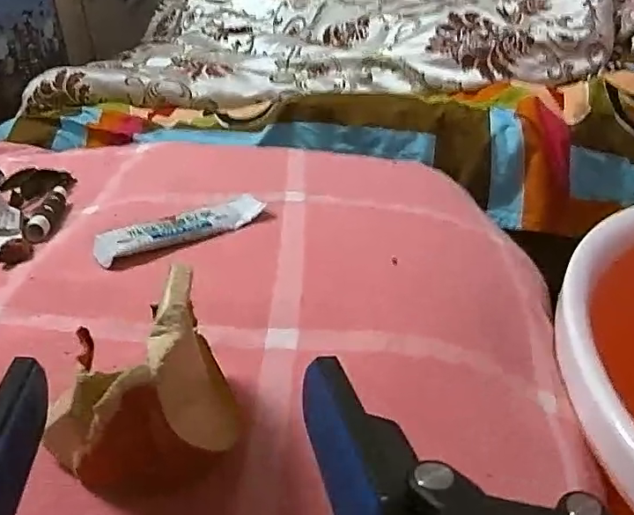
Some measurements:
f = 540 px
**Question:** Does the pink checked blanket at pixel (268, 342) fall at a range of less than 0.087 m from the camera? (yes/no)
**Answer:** no

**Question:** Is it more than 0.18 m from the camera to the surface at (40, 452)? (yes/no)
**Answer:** no

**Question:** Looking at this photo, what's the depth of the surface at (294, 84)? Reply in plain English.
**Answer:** Its depth is about 0.786 m.

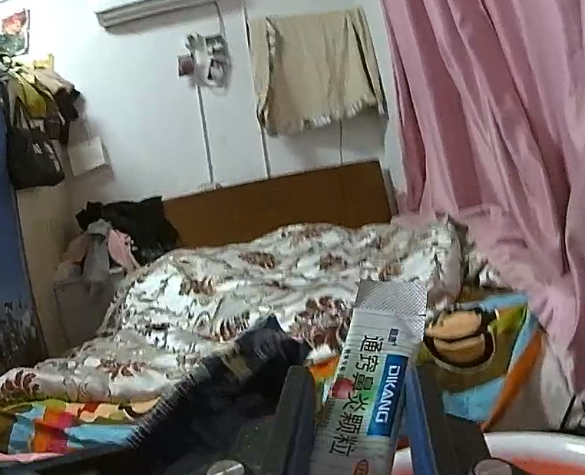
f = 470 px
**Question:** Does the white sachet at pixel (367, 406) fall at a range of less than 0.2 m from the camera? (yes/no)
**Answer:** yes

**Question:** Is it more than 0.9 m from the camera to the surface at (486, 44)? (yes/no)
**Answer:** yes

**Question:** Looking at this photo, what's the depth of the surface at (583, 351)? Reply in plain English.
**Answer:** Its depth is about 0.540 m.

